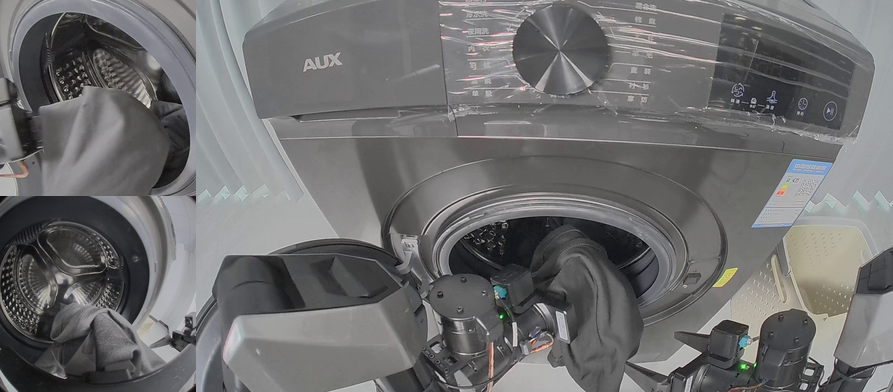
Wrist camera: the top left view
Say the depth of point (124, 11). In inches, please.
4.4 in
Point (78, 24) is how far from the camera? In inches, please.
19.2 in
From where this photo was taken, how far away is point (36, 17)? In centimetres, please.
16.6 cm
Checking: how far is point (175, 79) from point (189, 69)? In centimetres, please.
1.3 cm
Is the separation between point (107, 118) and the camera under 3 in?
no
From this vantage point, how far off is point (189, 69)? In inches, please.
4.0 in
